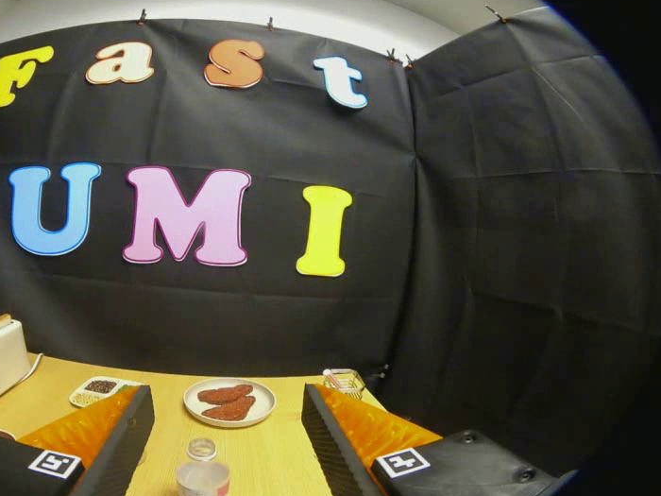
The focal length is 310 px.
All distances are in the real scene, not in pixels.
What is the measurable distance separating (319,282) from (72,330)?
2.461 feet

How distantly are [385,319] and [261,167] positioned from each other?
0.675m

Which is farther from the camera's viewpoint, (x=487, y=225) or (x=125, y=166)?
(x=487, y=225)

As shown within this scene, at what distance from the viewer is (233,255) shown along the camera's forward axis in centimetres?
80.6

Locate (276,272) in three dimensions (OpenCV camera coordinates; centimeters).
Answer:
(-15.1, 7.9, 85.4)

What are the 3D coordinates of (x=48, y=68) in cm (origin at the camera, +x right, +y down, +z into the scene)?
(-86.8, -76.6, 54.2)

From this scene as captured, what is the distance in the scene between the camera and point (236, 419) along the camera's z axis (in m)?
0.489

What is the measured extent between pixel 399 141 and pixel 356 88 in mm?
265

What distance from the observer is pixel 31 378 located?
41.3 centimetres

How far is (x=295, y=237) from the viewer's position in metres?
0.878

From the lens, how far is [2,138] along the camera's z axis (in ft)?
1.617

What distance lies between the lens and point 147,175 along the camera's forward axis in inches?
27.95

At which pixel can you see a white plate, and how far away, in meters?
[263,399], 0.582 meters

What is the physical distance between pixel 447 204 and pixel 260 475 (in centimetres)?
95.5

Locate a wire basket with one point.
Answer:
[345,379]

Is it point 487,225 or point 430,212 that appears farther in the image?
point 430,212

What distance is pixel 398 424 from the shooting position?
9.9 cm

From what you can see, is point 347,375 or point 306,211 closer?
point 347,375

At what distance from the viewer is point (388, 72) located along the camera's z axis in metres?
1.063
